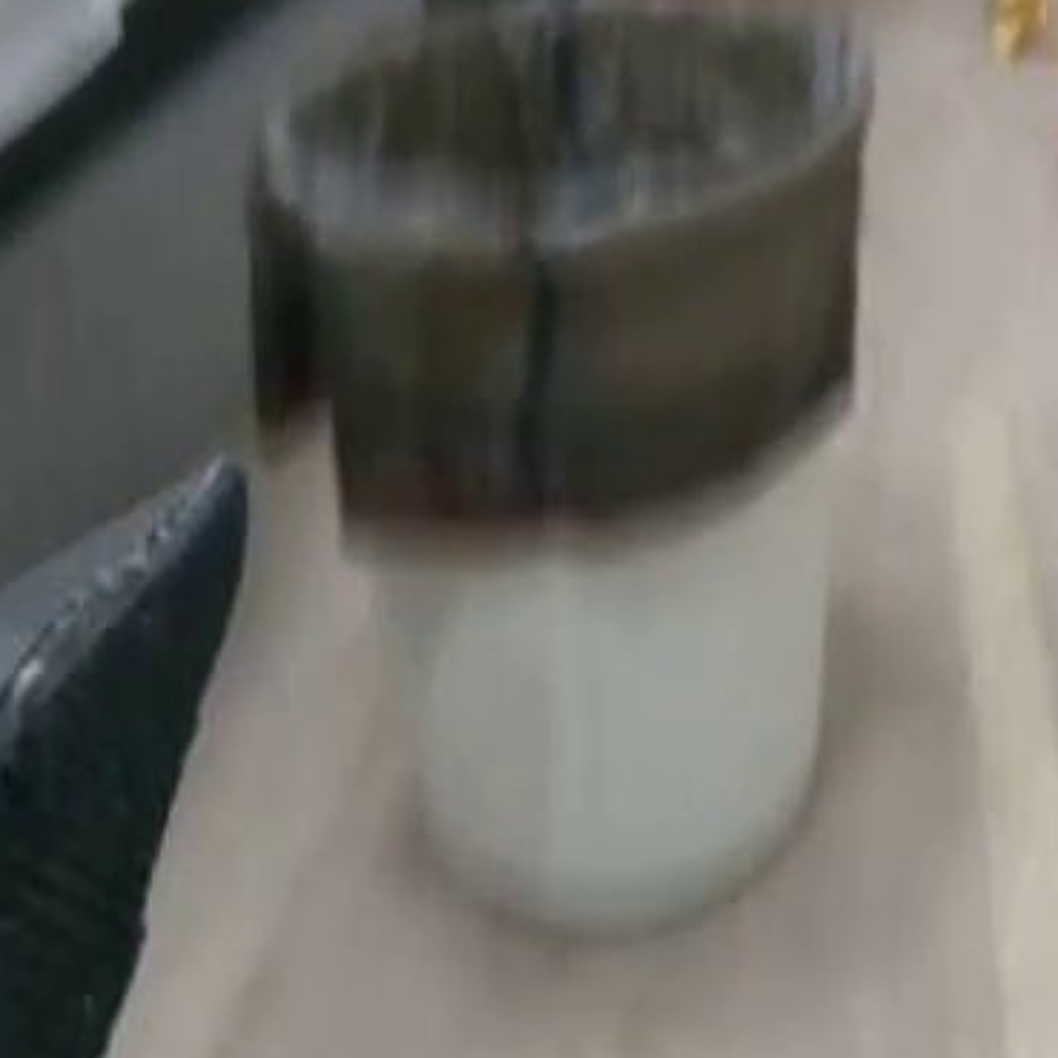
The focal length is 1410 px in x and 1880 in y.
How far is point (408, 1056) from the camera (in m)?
0.55
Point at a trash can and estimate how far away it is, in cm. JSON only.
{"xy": [554, 233], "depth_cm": 46.3}
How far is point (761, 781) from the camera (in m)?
0.60
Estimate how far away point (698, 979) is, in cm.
57.3
